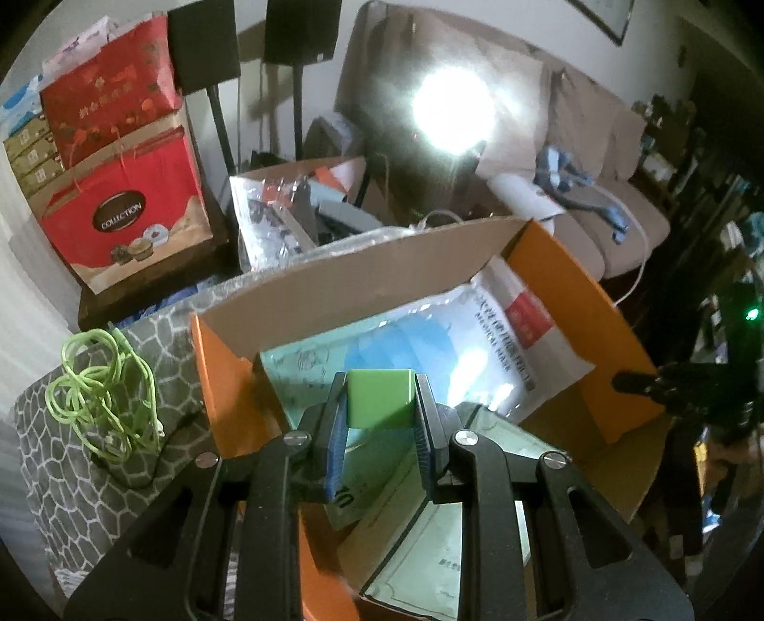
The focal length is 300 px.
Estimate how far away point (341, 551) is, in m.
0.14
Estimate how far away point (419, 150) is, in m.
0.54
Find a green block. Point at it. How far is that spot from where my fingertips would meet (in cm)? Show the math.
Where the fingertips would meet: pixel (378, 385), depth ~ 13.1 cm
Green block: pixel (380, 395), depth ~ 10.8 cm
Forward = object depth - fingertip depth = 10.8 - 13.1 = -2.3 cm
Right of the fingertips ~ 0.1 cm
Down from the fingertips ~ -0.2 cm
Distance = sqrt(forward**2 + right**2 + down**2) = sqrt((-2.3)**2 + 0.1**2 + (-0.2)**2) = 2.3 cm
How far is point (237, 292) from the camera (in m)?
0.16
